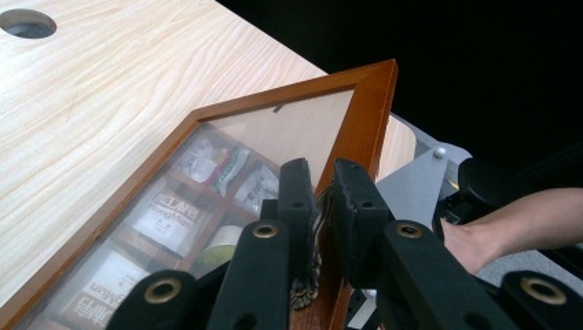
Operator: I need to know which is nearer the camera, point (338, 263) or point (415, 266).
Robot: Point (415, 266).
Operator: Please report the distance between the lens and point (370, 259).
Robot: 8.1 centimeters.
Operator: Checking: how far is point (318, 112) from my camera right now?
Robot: 20.4 centimeters.
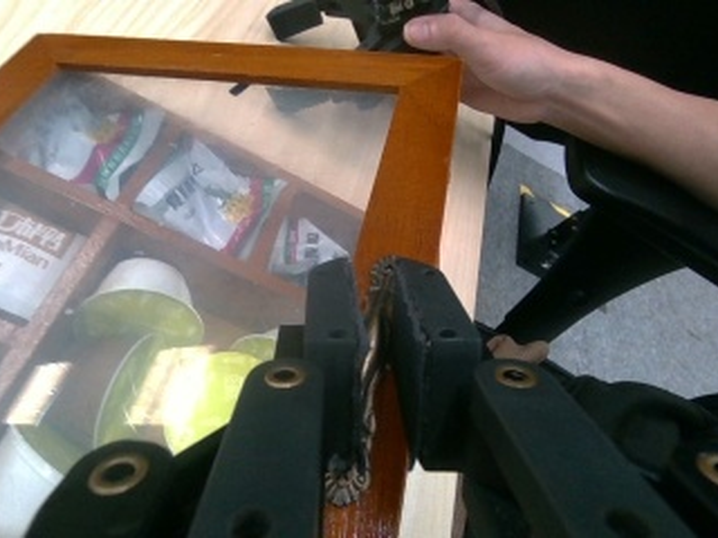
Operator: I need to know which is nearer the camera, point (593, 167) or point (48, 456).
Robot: Point (48, 456).
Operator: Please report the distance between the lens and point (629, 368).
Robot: 147.6 centimeters.
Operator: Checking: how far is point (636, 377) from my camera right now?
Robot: 147.1 centimeters.
